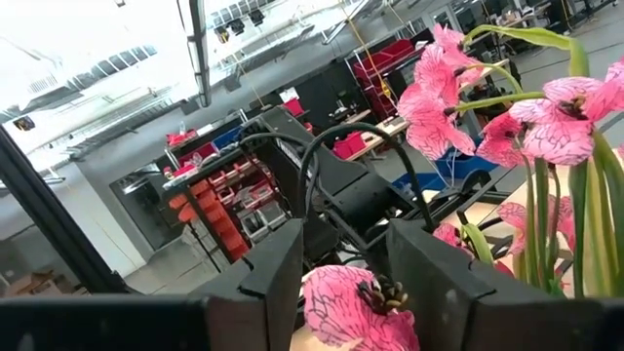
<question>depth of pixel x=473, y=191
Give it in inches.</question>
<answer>Roughly 29.7 inches from the viewpoint.</answer>
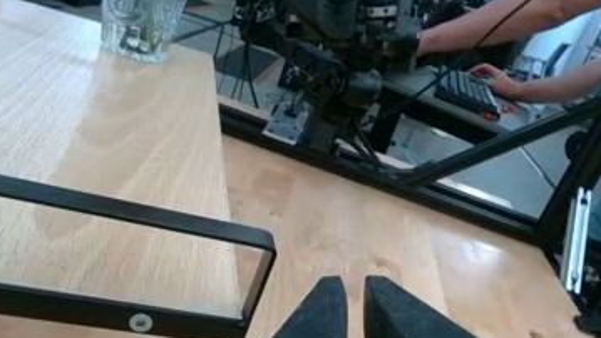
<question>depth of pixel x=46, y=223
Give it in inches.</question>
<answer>Roughly 7.7 inches from the viewpoint.</answer>
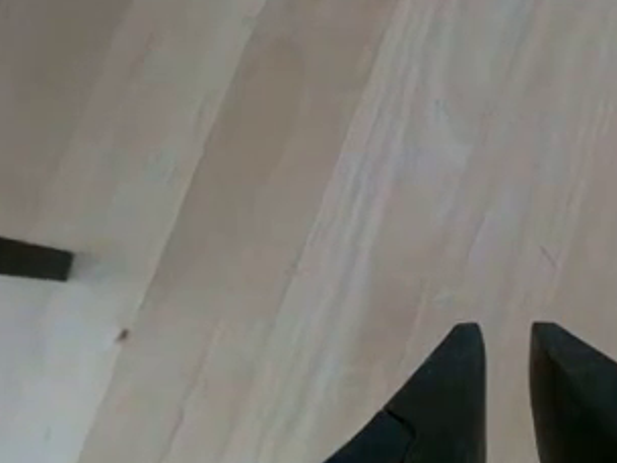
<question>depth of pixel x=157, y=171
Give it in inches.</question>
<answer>Roughly 10.1 inches from the viewpoint.</answer>
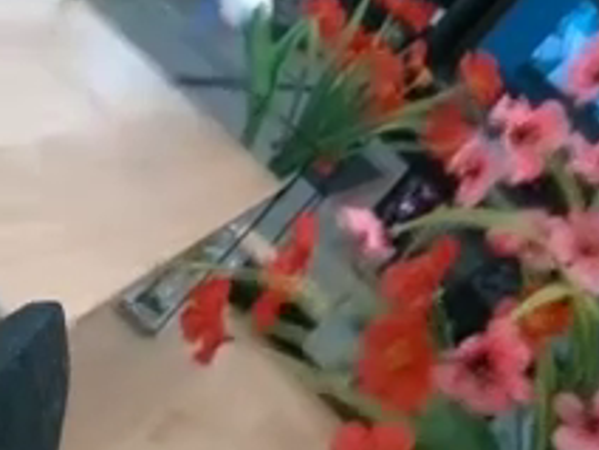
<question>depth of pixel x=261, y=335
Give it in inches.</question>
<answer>Roughly 30.6 inches from the viewpoint.</answer>
